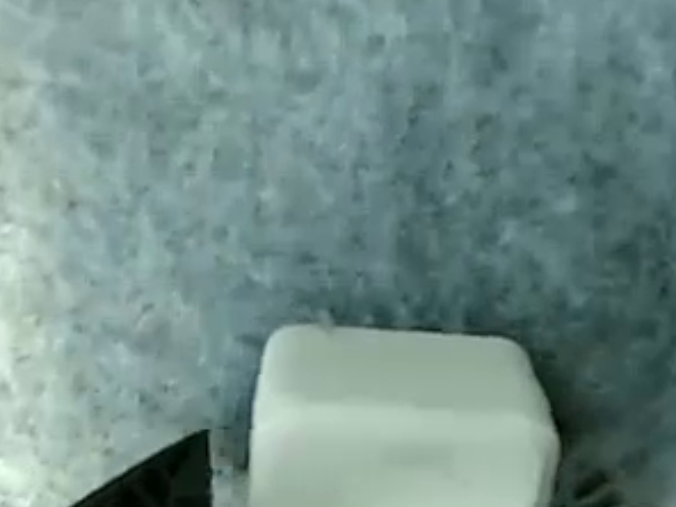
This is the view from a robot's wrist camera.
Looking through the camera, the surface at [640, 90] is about 10.3 cm away.
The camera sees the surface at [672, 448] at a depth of 12.1 cm.
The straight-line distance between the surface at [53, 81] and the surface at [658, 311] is 6.8 cm.
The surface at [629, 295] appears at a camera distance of 11.2 cm.
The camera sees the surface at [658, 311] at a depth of 11.4 cm.
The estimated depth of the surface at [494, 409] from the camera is 10.1 cm.
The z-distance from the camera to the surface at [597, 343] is 11.6 cm.
